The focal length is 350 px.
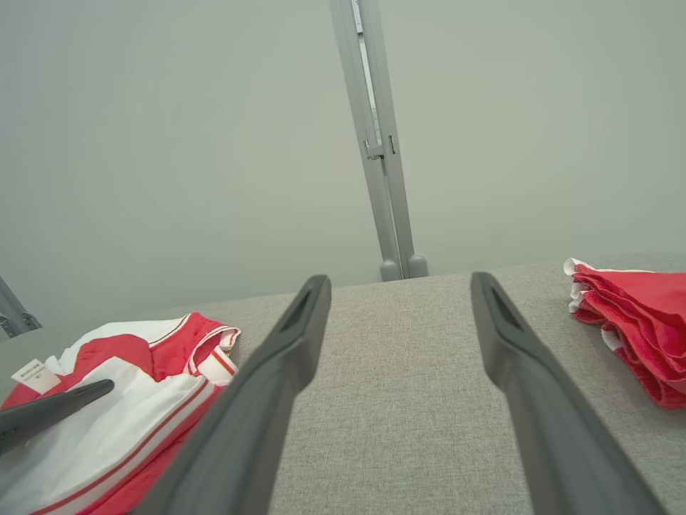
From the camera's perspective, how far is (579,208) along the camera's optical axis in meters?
0.67

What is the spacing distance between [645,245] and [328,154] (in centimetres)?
71.1

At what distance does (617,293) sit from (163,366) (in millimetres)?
438

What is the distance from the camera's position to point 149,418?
26.8 cm

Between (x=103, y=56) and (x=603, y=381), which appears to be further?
(x=103, y=56)

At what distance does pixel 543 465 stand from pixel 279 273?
807 mm

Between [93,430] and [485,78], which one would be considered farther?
[485,78]

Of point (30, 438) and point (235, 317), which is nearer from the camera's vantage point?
point (30, 438)

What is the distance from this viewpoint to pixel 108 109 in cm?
71.9

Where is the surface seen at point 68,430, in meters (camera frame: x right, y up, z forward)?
(-0.203, -0.129, 0.276)

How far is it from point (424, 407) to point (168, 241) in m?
0.75

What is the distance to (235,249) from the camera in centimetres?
82.8

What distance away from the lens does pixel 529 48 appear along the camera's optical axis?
0.56m

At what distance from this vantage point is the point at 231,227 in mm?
803

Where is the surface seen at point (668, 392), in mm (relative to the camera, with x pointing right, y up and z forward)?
(217, -91, 205)

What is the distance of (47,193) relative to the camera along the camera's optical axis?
0.83 m

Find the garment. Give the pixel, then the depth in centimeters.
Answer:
[145, 400], 27.8 centimeters

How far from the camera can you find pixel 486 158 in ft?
2.16
